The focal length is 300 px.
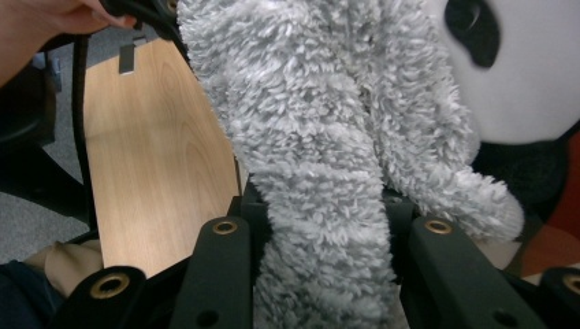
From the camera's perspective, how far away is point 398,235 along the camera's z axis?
0.077 metres

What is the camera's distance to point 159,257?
1.027 ft

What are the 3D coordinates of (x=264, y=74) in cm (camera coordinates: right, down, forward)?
(-0.6, -2.2, 7.3)

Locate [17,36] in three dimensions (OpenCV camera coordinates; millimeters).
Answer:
(-195, -91, 212)

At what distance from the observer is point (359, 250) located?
2.78 inches

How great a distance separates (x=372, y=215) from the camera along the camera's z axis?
73 mm

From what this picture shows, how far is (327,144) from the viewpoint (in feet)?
0.239

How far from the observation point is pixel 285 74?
0.236 ft

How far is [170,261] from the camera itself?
1.016 ft

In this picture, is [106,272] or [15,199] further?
[15,199]

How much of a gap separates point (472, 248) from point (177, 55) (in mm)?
414

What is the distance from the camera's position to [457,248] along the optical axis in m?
0.065

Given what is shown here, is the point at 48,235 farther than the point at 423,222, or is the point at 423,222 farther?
the point at 48,235

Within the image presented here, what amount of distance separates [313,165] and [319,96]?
17 mm

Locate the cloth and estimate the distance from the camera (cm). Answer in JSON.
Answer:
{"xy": [322, 170], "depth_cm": 7.3}

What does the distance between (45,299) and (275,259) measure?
1.090 ft

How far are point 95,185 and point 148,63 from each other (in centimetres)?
17.3

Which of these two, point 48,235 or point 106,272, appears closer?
point 106,272
